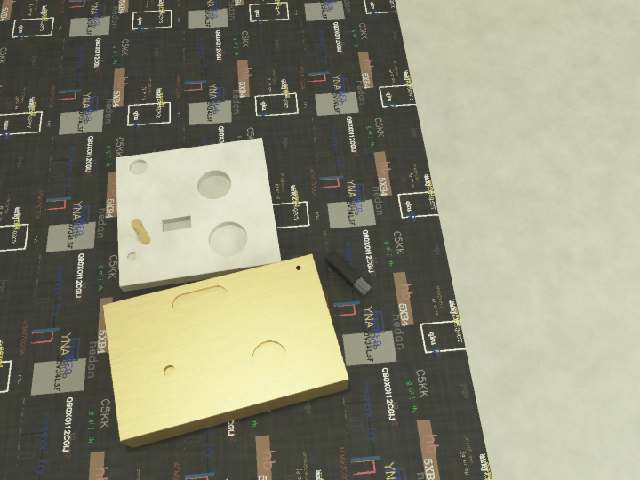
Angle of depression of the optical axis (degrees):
64
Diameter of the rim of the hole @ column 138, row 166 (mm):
20
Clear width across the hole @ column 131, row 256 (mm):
10
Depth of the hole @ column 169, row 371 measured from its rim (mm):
6
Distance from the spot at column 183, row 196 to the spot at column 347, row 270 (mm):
196
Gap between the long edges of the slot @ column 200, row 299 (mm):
21
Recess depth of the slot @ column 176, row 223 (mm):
10
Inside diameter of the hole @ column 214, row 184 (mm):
37
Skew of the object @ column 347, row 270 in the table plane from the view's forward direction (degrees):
44
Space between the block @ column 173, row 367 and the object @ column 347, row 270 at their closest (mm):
16
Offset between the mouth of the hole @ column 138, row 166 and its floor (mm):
5
